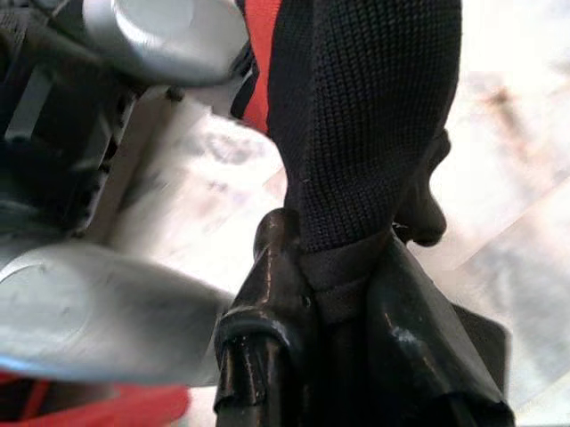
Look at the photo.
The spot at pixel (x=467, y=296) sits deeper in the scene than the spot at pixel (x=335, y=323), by 0.662m.
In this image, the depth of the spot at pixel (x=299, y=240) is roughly 0.068m.
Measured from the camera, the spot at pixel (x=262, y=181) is 0.924m away.
